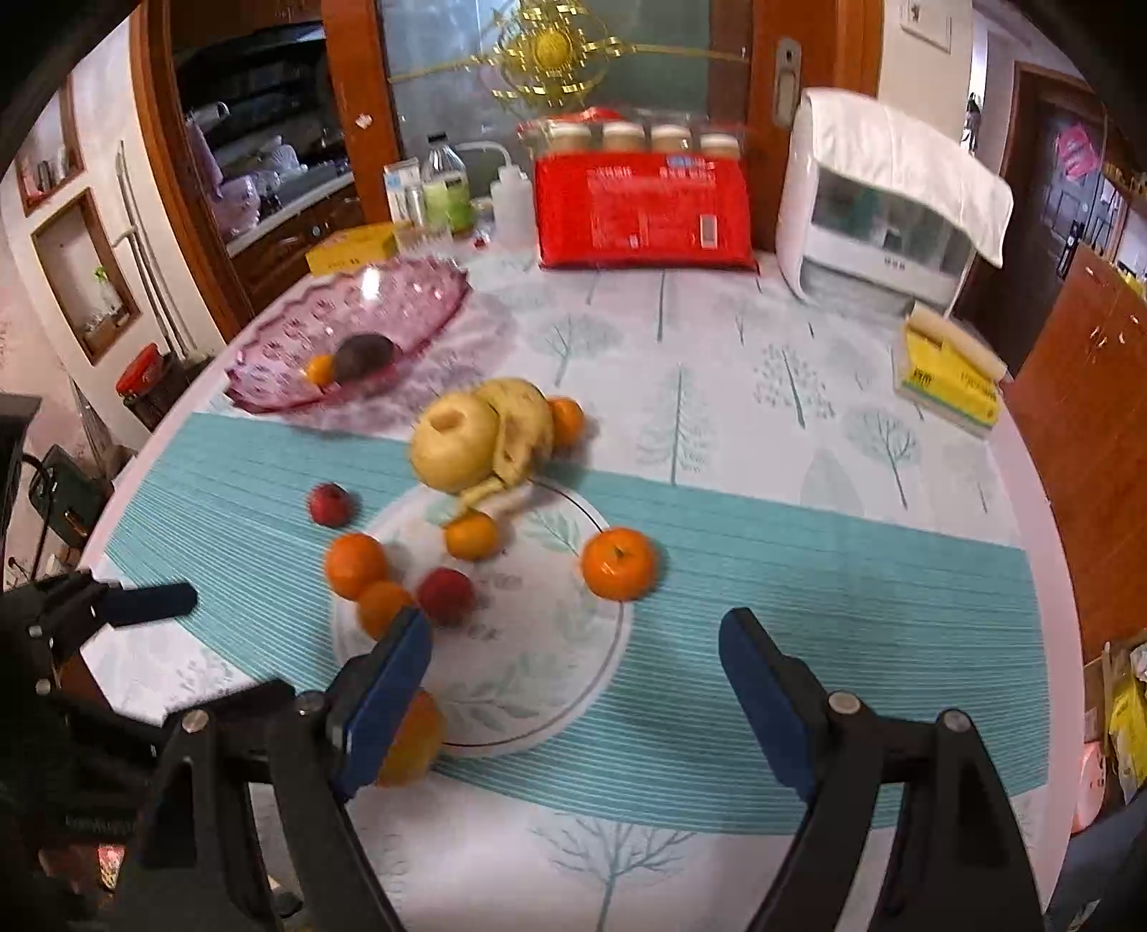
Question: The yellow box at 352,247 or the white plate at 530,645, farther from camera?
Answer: the yellow box

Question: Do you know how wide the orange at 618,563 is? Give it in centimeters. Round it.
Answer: 5 cm

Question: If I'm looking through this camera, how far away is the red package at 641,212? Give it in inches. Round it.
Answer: 18 in

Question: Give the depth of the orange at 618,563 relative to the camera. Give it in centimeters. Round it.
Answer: 24 cm

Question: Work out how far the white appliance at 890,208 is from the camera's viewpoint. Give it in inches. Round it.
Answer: 13 in

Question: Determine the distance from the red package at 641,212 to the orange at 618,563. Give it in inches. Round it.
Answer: 18 in

